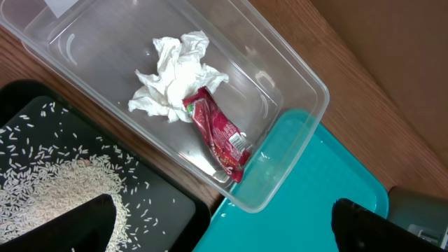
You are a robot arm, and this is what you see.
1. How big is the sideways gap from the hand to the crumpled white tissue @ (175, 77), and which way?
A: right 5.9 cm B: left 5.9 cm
B
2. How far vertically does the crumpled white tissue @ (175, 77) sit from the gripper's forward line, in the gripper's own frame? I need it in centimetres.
up 0.5 cm
